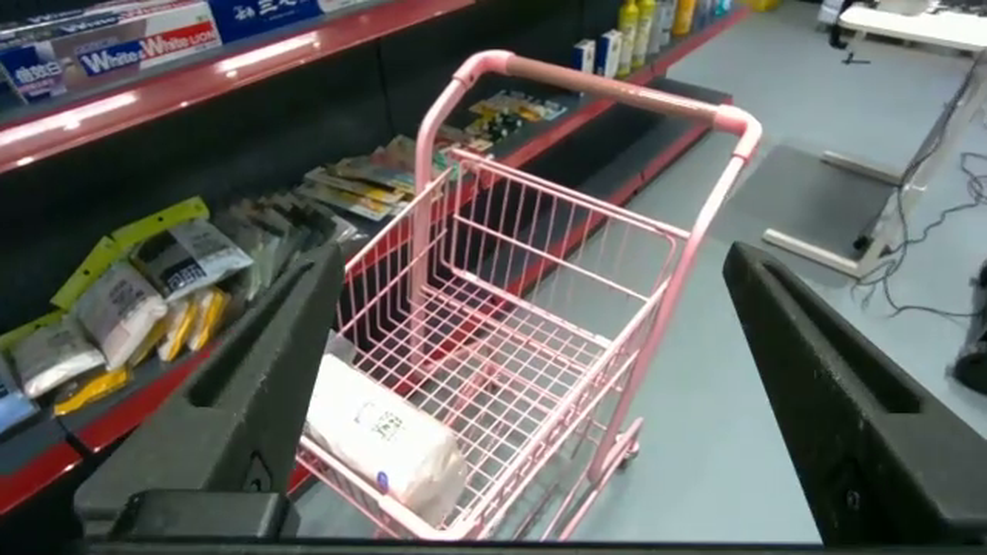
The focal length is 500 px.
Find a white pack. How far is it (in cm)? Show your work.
Pixel: (378, 440)
Edge pixels: (360, 473), (407, 403)
Apparent span = sqrt((407 - 360)^2 + (473 - 403)^2) = 84 px
Real span: about 7.3 cm
Distance = focal length * real span / apparent span = 500 * 7.3 / 84 = 43.5 cm
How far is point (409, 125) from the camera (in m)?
1.34
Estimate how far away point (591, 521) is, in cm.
113.3
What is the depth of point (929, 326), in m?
1.51
